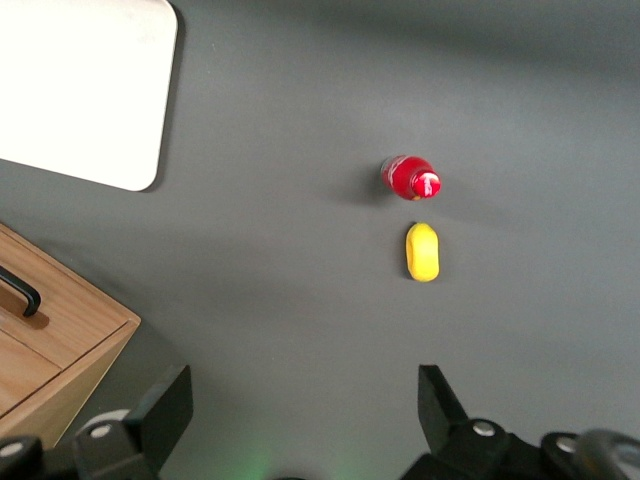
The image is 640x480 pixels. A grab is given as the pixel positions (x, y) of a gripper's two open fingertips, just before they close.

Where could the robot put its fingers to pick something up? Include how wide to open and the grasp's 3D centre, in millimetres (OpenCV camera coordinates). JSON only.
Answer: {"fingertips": [[402, 148], [434, 213]], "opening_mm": 77, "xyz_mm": [99, -62, 405]}

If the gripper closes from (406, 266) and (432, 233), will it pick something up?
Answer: No

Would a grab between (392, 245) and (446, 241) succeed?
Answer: Yes

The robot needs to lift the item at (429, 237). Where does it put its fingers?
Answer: [[398, 252], [440, 248]]

